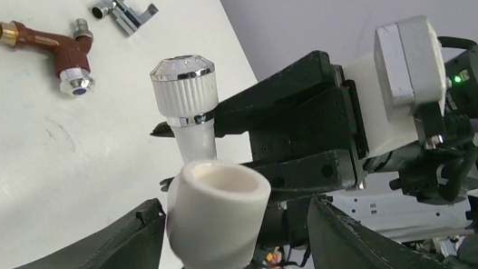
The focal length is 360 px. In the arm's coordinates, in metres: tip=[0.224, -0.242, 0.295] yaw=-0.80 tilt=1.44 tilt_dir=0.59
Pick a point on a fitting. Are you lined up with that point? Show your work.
Fitting: at (70, 51)
Going straight down, the gripper lands at: (236, 206)
Error right in the image ≈ 0.011 m (measured in the arm's xy plane; from this camera angle, the point appears left of the landing spot)
Error up in the image ≈ 0.237 m
Image right, in the arm's axes = (cos(yaw), sin(yaw)) = (cos(-0.80), sin(-0.80)) = (0.697, -0.717)
Image up, in the arm's axes = (-sin(yaw), cos(yaw)) = (0.717, 0.697)
Move = error right × image right + error up × image up = 0.011 × (0.697, -0.717) + 0.237 × (0.717, 0.697) = (0.178, 0.157) m
Target = tip + move = (0.224, -0.242) + (0.178, 0.157) = (0.402, -0.085) m
Distance to move = √(0.178² + 0.157²) = 0.237 m
Lined up (within 0.02 m)? 0.237 ≥ 0.02, so no
